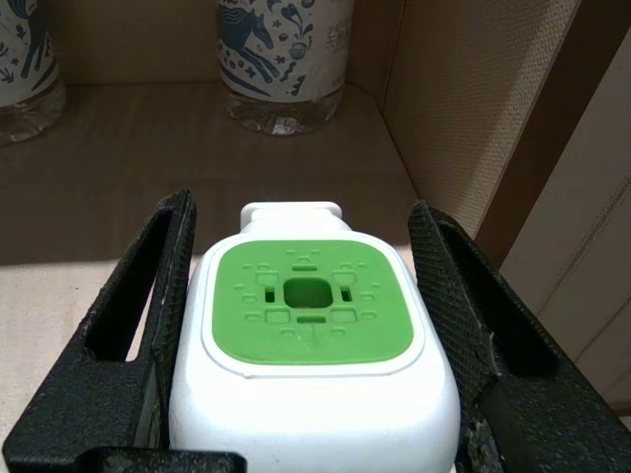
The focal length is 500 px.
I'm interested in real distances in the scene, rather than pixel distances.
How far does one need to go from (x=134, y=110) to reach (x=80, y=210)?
3.60 inches

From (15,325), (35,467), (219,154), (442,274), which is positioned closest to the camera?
(35,467)

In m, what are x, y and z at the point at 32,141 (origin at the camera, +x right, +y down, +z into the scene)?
(-0.179, -0.060, 0.295)

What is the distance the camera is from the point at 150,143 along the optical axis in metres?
0.303

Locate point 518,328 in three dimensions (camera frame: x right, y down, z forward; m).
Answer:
(0.035, 0.016, 0.092)

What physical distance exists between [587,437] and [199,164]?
0.256 meters

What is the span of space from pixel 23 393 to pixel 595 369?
895mm

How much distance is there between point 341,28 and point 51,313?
8.46 inches

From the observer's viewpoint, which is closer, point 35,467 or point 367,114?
point 35,467

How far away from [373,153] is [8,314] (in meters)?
0.217

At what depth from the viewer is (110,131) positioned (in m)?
0.307

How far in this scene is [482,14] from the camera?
0.702 feet

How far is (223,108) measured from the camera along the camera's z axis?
32.9 cm

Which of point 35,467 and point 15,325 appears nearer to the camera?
point 35,467

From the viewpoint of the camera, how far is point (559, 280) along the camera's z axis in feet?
2.177

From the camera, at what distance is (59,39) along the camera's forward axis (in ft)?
1.027

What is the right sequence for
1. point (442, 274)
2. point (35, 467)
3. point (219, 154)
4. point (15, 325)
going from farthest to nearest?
point (219, 154)
point (15, 325)
point (442, 274)
point (35, 467)

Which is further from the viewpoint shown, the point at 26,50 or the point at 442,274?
the point at 26,50

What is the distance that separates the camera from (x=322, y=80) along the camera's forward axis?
0.294 metres

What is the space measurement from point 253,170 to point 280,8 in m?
0.089

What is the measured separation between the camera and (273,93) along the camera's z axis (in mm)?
289

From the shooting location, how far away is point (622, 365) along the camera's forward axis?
0.858 metres

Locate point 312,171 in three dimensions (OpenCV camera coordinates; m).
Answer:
(-0.003, -0.039, 0.295)
